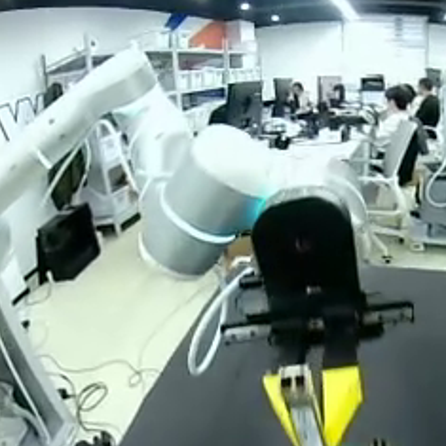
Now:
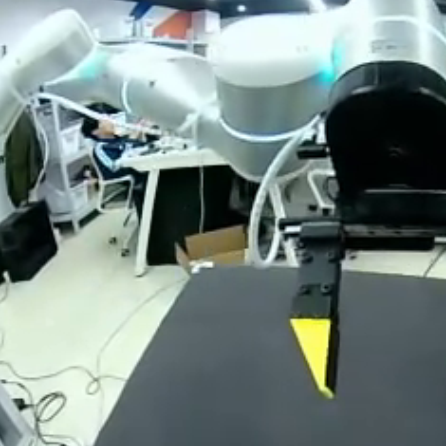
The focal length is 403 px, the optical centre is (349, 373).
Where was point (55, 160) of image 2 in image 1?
[97, 166]
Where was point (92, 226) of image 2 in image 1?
[133, 230]
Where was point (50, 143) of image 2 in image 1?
[92, 149]
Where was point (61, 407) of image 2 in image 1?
[103, 397]
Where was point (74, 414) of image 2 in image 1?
[116, 404]
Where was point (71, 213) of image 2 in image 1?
[113, 217]
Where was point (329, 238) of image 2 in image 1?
moved
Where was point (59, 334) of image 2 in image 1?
[102, 331]
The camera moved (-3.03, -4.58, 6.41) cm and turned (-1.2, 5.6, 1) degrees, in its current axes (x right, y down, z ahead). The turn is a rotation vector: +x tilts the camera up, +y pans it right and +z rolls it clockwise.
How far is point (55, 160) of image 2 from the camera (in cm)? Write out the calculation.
In image 1: (97, 166)
Lens distortion: too large to triangulate
Depth by eye ~ 234.3 cm
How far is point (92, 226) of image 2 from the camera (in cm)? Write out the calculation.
In image 1: (133, 230)
Lens distortion: too large to triangulate
Depth by eye ~ 285.6 cm
